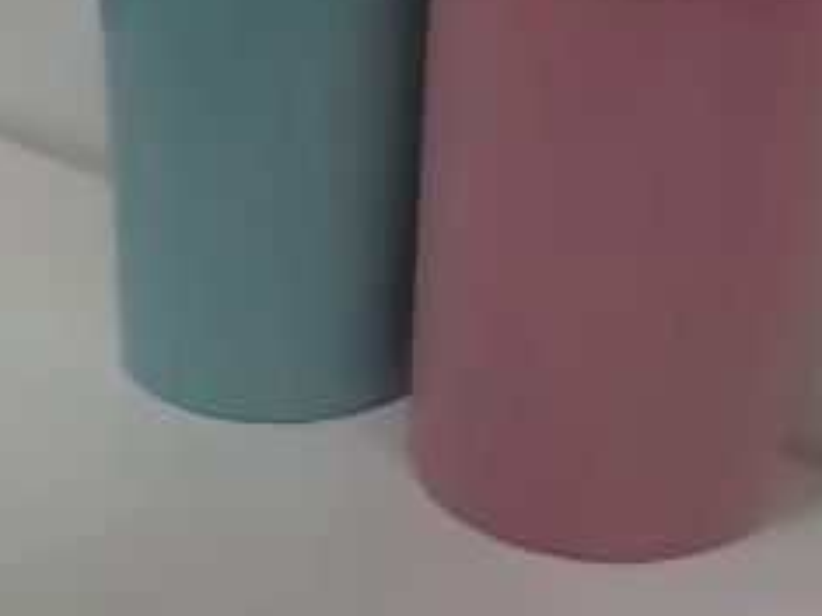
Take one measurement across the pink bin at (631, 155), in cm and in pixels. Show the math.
True span ≈ 13.9 cm
Edge pixels: (426, 212), (821, 228)
Apparent span = √((821 - 426)² + (228 - 212)²) = 395 px
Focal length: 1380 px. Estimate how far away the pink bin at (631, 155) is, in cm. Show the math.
Depth = focal length · true span / apparent span = 1380 · 13.9 / 395 = 48.6 cm
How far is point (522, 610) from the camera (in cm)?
50.0
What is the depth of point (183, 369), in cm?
61.7
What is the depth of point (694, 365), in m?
0.486
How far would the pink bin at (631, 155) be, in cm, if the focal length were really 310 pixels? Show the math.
Depth = focal length · true span / apparent span = 310 · 13.9 / 395 = 10.9 cm
